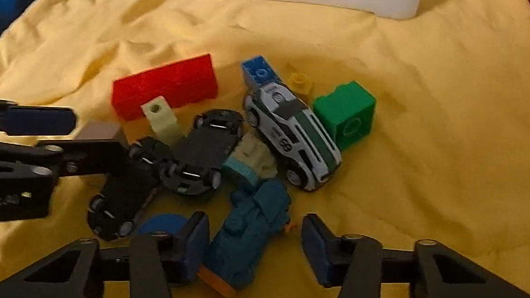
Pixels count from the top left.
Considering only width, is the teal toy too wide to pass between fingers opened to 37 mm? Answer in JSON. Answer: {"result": false}
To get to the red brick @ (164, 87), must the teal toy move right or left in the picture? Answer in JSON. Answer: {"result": "left"}
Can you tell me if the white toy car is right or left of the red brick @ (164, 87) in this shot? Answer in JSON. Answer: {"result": "right"}
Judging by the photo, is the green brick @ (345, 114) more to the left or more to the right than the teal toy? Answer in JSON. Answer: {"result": "right"}
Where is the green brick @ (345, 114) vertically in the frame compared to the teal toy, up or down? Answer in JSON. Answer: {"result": "up"}
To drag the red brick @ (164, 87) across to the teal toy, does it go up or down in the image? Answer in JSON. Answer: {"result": "down"}
